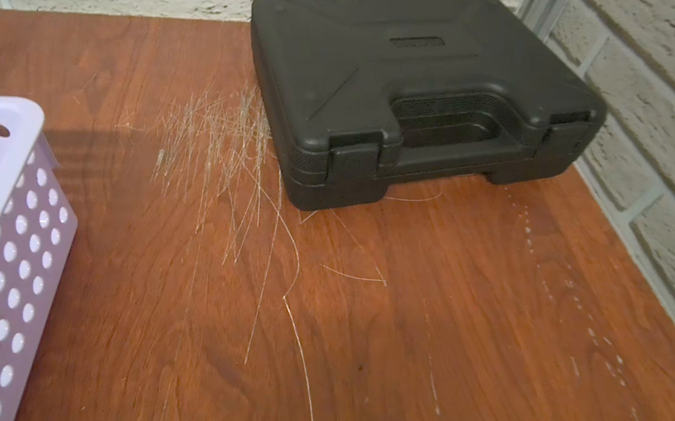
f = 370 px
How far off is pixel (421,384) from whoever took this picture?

Around 200 millimetres.

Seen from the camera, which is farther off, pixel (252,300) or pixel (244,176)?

Pixel (244,176).

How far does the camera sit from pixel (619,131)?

Around 386 millimetres.

